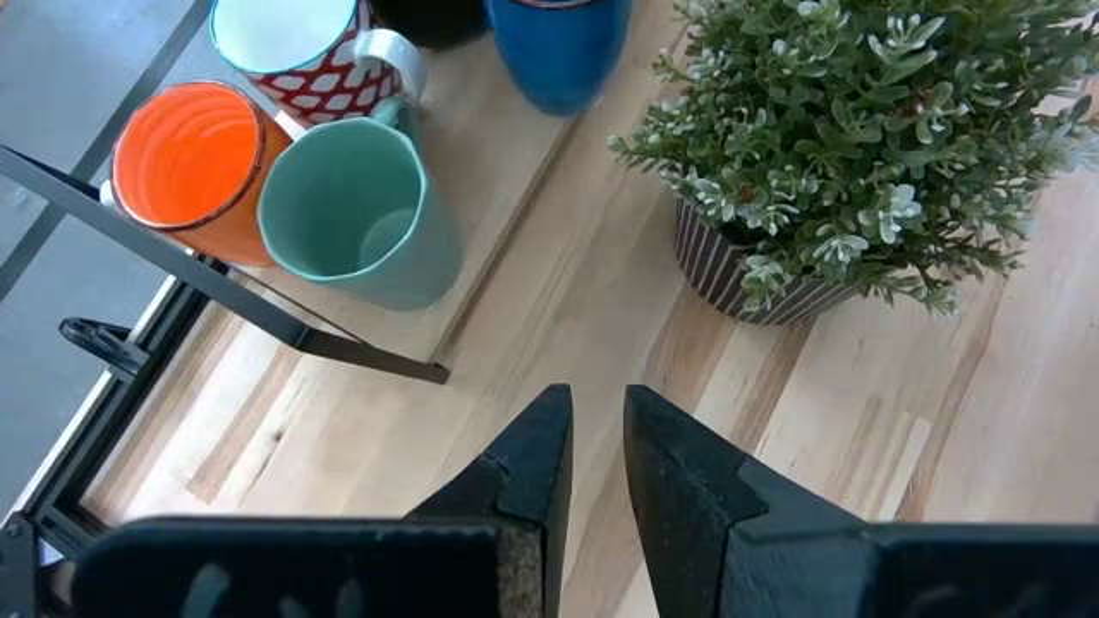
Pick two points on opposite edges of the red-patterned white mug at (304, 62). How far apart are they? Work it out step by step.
True size ≈ 10.2 cm
Edge pixels: (229, 62), (425, 62)
Size in pixels = 425 - 229 = 196 px
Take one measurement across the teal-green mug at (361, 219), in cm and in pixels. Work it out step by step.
True size ≈ 8.6 cm
Edge pixels: (272, 254), (437, 190)
Size in pixels = √((437 - 272)² + (254 - 190)²) = 177 px
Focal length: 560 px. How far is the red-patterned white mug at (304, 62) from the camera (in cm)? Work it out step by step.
Distance from the camera = focal length · true size / size in pixels = 560 · 10.2 / 196 = 29.1 cm
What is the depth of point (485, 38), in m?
0.40
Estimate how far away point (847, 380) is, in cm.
35.9
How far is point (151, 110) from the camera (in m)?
0.29
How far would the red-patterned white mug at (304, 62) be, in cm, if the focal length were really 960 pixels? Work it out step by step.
Distance from the camera = focal length · true size / size in pixels = 960 · 10.2 / 196 = 50.0 cm
